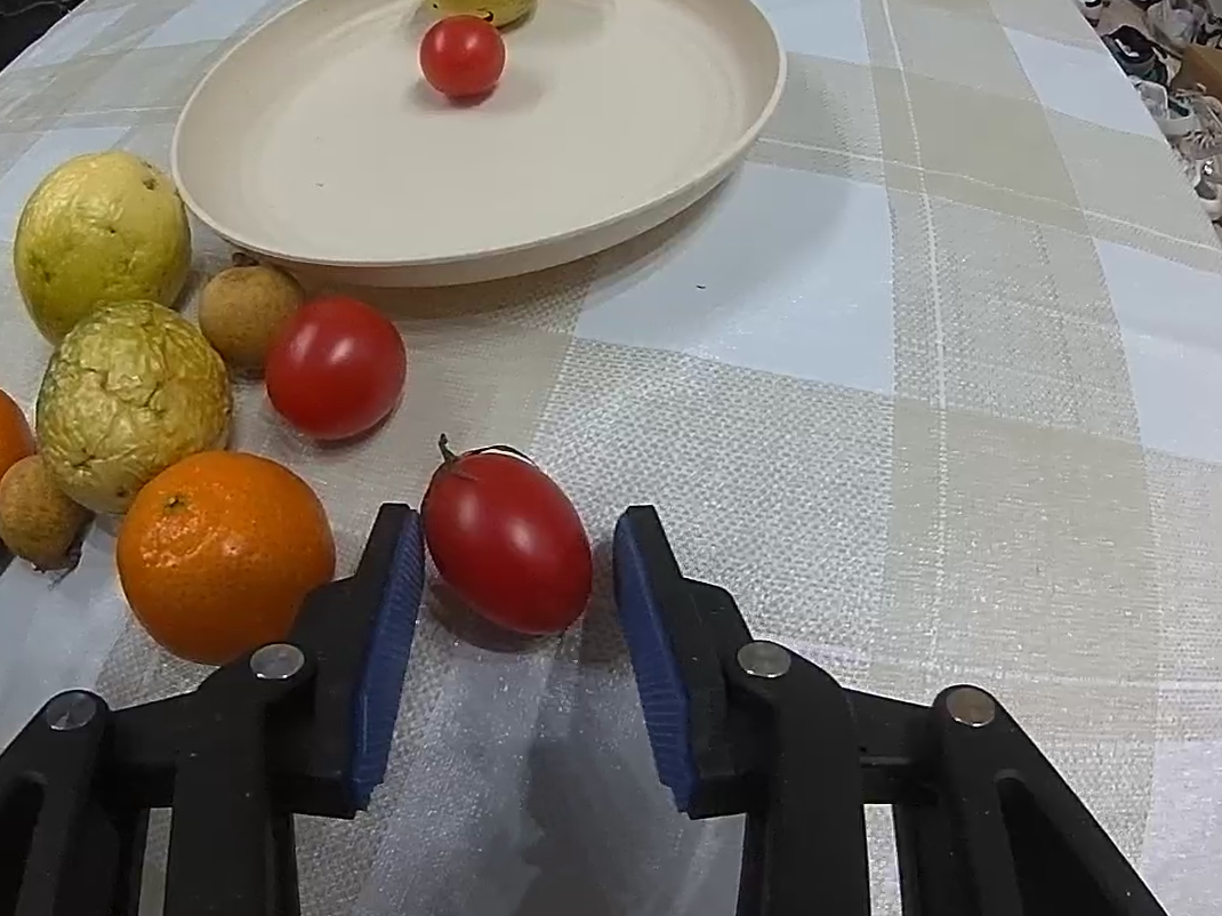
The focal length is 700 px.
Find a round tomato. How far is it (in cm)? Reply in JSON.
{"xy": [340, 354], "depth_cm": 13.8}
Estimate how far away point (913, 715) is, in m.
0.069
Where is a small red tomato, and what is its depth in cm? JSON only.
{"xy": [505, 535], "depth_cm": 11.0}
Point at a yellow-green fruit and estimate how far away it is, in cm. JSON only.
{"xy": [105, 231], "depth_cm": 15.2}
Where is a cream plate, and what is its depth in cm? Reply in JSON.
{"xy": [314, 147], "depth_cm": 22.4}
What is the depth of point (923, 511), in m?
0.125
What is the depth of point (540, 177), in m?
0.197
